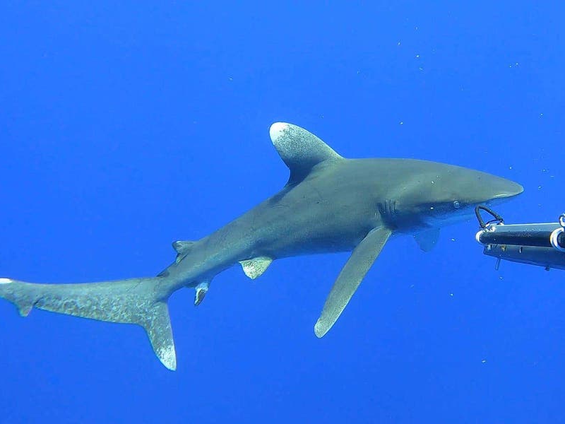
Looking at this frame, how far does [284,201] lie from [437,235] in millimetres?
2185

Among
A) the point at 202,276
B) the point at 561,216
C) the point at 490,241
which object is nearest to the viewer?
the point at 561,216

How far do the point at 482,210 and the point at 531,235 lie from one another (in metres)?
1.64

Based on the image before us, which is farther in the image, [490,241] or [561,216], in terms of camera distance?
[490,241]

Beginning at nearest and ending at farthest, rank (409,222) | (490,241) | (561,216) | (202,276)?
(561,216), (490,241), (409,222), (202,276)

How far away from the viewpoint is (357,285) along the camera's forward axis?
427cm

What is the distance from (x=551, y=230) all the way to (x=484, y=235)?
1.99ft

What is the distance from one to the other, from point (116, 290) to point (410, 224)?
3215 mm

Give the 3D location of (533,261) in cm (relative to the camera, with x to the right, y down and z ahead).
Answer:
(184, 37, 350)

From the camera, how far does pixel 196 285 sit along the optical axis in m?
5.58

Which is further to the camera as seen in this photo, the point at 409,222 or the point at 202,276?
the point at 202,276

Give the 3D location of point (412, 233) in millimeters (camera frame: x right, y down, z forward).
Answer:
(1321, 220, 4914)

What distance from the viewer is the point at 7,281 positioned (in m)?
4.87

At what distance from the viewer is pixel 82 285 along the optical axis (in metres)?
5.21

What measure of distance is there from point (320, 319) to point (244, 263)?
1.53 m

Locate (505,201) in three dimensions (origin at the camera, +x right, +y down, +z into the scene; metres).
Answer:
(1.88, -0.09, 4.04)

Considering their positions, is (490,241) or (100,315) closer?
(490,241)

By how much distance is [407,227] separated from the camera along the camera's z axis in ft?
15.5

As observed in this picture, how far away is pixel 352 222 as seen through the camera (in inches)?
191

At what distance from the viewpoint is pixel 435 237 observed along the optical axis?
615 centimetres

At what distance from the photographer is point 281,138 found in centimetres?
502

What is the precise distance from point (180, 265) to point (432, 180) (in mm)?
2931

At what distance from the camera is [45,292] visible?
5.00m
